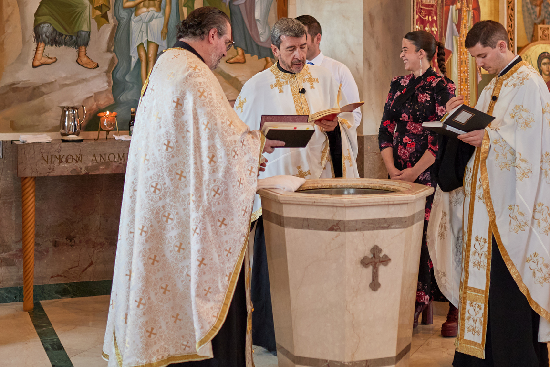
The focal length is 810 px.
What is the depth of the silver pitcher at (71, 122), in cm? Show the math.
Opposite edges: (71, 105), (71, 135)
Actual size ≈ 21.1 cm
Size in pixels = 135 - 105 = 30 px
Depth = focal length * actual size / size in pixels = 810 * 21.1 / 30 = 569.7 cm
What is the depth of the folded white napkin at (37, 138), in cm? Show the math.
Opposite edges: (19, 139), (52, 138)
Actual size ≈ 23.1 cm
Size in pixels = sqrt((52 - 19)^2 + (139 - 138)^2) = 33 px
Depth = focal length * actual size / size in pixels = 810 * 23.1 / 33 = 567.0 cm
